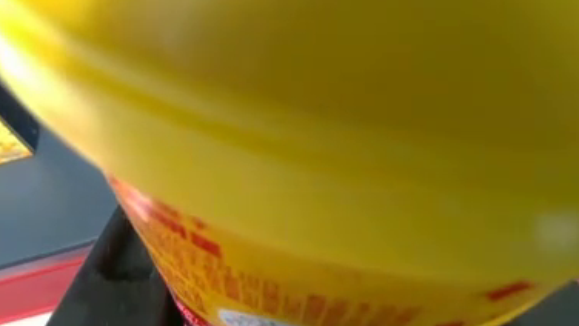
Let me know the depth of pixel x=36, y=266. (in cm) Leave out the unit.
33.5
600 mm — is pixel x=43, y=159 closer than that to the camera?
yes
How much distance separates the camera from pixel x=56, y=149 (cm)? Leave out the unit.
38.3
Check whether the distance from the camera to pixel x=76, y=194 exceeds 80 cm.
no
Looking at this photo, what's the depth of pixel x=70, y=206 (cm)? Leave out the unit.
35.4
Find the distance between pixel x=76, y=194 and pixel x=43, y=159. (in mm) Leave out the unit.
47
